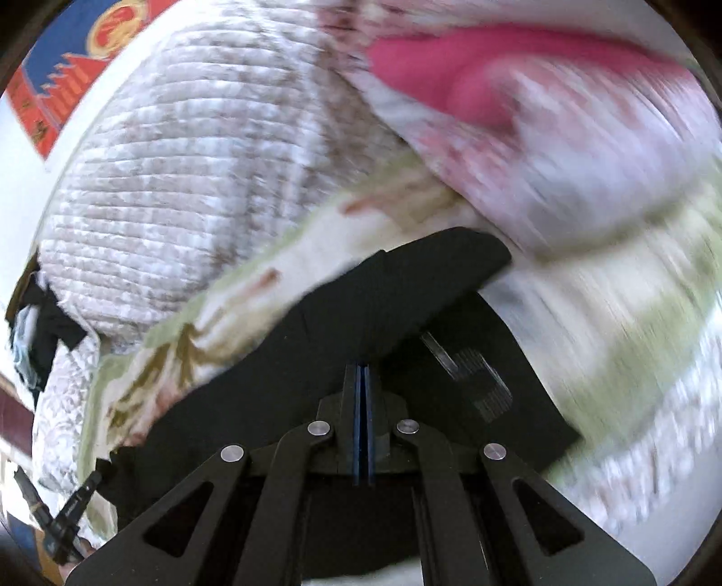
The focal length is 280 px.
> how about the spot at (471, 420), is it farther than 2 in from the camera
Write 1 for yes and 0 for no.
1
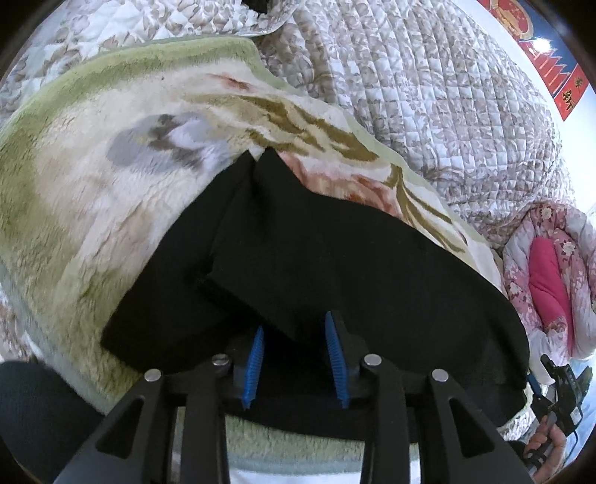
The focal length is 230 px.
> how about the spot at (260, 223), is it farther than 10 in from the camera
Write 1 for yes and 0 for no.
0
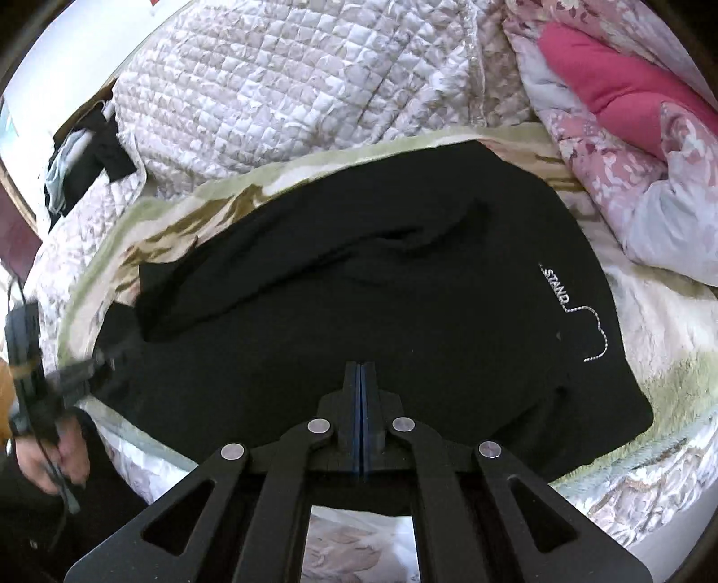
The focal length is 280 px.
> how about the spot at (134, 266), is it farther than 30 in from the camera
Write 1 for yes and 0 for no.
0
